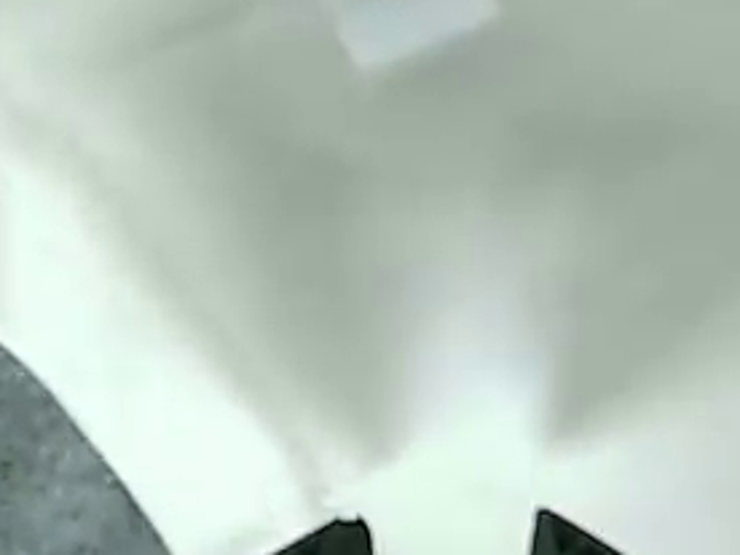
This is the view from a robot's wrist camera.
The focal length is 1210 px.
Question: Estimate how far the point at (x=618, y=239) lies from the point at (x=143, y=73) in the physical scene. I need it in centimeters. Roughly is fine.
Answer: 6 cm

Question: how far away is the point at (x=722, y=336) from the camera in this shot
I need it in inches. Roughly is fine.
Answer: 6 in

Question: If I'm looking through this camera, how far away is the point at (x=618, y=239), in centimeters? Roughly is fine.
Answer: 14 cm

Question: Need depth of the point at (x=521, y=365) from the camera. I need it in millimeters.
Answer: 149 mm

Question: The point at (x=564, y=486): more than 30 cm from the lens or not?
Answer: Nope

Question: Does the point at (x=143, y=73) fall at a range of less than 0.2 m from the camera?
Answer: Yep

